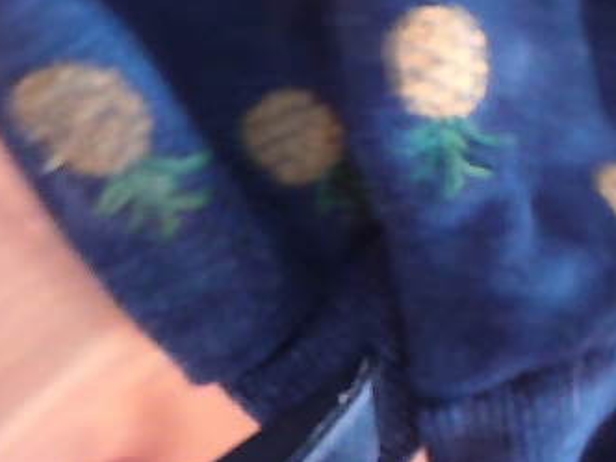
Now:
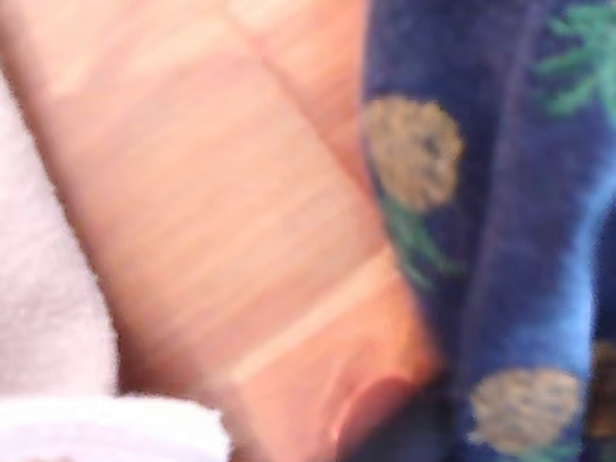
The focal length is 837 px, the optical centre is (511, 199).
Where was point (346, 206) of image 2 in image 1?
[42, 301]
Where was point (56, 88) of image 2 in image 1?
out of view
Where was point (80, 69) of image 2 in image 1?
out of view
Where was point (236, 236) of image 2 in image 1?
out of view
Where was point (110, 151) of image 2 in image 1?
out of view
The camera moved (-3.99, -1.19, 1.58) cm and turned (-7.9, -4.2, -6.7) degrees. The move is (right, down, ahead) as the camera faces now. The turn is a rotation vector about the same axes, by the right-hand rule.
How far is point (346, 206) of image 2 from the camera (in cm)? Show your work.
In image 1: (42, 301)
Lens distortion: small
With the camera's turn undone = (42, 301) rotated by (7.9, 4.2, 6.7) degrees = (119, 134)
Parallax in x = 119 - 346 = -227 px
Pixels from centre = 119 - 511 = -392 px
Depth = (focal length * move right - pixels from centre * move ahead) / parallax = (837 * (-3.99) - (-392) * 1.58) / (-227) = (-3339.63 - (-619.36)) / (-227) = -2720.27 / (-227) = 12.0 cm
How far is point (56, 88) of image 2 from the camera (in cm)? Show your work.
In image 1: out of view, so can't triangulate
Depth by eye ~ 11.0 cm
